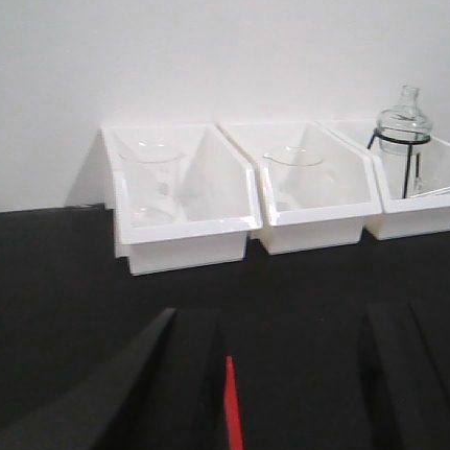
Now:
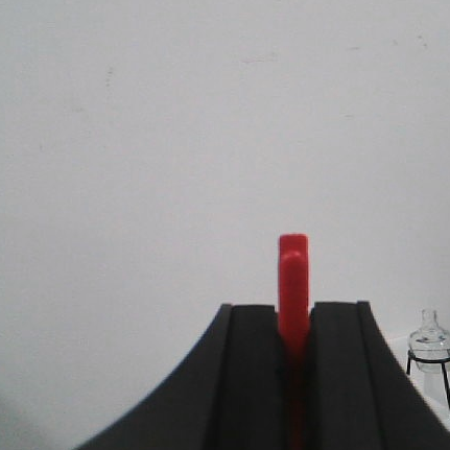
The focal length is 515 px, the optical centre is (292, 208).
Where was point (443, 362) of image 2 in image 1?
[410, 144]
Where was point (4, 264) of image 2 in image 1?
out of view
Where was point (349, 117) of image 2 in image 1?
out of view
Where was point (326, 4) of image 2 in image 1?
out of view
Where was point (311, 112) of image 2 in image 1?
out of view
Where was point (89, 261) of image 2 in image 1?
out of view
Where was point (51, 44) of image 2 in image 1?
out of view
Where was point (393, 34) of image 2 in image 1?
out of view
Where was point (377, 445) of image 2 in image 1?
on the gripper
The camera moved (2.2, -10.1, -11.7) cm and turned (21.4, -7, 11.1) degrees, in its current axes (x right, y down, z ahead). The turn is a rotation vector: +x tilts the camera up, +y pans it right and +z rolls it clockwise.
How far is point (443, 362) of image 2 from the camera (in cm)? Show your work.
Match in image 1: (410, 144)
Lens distortion: small
Without the rotation = (410, 144) rotated by (-21.4, 7, -11.1) degrees = (485, 310)
Shift in y = 310 - 362 = -52 px
Pixels from centre = 310 - 208 = 102 px
Depth = (focal length · move down - pixels from centre · move ahead) / shift = (515 · (-10.1) - 102 · (-11.7)) / (-52) = (-5201.5 - (-1193.4)) / (-52) = -4008.1 / (-52) = 77.1 cm
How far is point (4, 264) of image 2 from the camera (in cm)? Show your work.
Match in image 1: out of view, so can't triangulate
Estimated depth ≈ 75.1 cm
